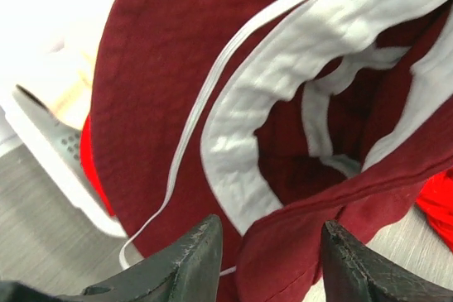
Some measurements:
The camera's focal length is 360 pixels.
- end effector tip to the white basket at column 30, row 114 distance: 40 cm
